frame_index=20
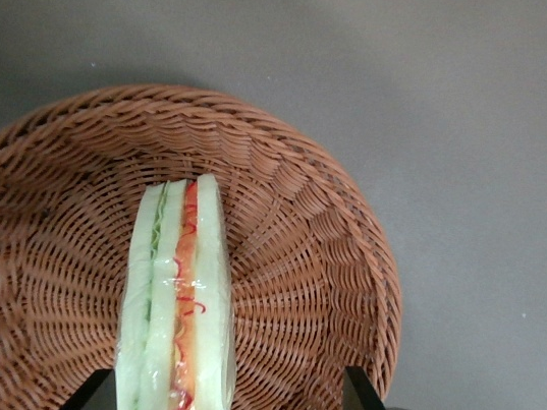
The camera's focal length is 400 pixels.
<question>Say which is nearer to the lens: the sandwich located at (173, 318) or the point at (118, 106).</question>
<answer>sandwich located at (173, 318)</answer>
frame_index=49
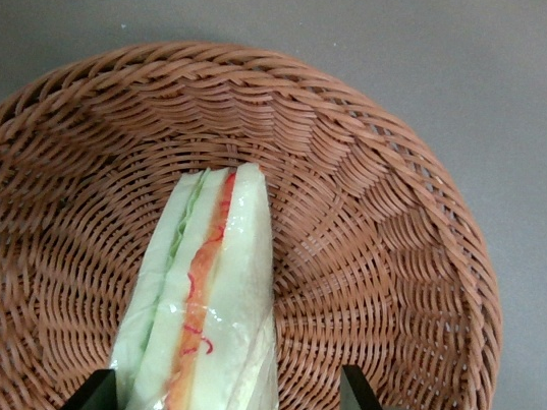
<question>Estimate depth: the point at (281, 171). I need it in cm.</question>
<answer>21.4</answer>
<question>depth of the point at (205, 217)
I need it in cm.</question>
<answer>17.0</answer>
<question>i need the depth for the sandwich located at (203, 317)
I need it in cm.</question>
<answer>14.9</answer>
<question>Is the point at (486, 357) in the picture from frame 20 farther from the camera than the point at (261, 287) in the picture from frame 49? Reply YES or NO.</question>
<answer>YES</answer>
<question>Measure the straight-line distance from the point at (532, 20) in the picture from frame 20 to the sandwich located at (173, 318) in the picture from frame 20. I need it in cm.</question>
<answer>30.7</answer>
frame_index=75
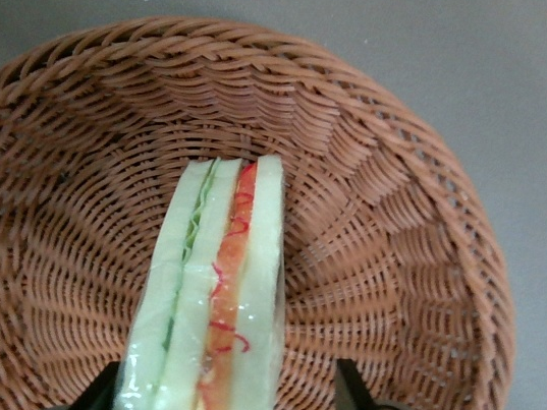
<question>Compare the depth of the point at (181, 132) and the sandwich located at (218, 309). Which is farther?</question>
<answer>point at (181, 132)</answer>
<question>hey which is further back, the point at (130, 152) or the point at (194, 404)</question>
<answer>point at (130, 152)</answer>
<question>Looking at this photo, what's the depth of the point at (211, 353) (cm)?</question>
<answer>12.6</answer>
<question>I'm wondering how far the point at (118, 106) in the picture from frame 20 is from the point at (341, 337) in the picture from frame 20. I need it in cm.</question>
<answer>20.4</answer>
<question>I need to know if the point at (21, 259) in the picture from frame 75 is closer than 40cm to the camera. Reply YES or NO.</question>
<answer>YES</answer>
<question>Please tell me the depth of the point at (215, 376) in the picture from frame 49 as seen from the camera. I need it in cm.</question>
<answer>14.1</answer>
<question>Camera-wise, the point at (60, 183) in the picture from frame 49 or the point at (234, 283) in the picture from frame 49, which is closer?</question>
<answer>point at (234, 283) in the picture from frame 49</answer>
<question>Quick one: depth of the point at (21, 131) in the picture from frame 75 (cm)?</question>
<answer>18.2</answer>
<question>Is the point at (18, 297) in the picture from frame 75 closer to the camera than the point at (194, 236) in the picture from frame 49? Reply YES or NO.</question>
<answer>NO</answer>
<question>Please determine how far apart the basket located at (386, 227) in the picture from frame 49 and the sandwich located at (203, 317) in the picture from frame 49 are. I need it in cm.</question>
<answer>11.1</answer>
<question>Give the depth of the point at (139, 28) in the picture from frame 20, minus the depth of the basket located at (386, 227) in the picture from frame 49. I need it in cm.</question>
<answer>5.5</answer>
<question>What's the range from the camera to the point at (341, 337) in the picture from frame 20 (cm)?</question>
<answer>27.3</answer>
